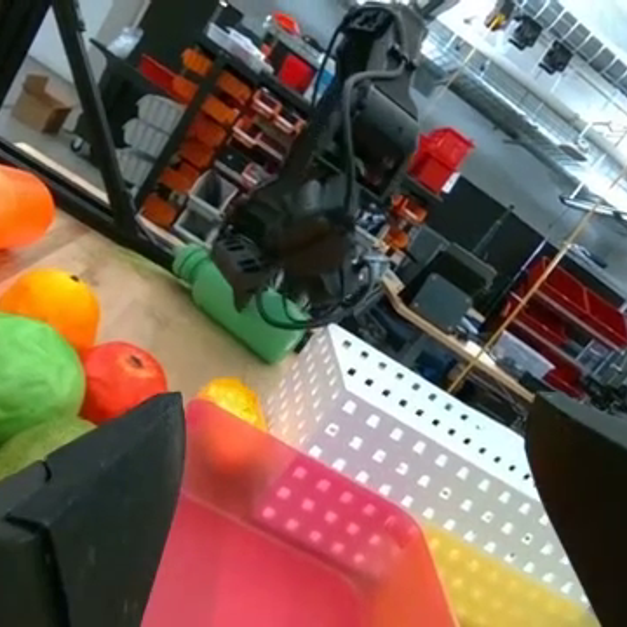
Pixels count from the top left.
Of the gripper's right or left sides in the wrist camera view, which one has the fruit @ (46, 296)?
(A) left (B) right
Answer:
A
Reading the photo as a north-up map, which of the green pear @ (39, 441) or the fruit @ (46, 296) would you reach first when walking in from its northern edge?
(A) the fruit (B) the green pear
Answer:
A
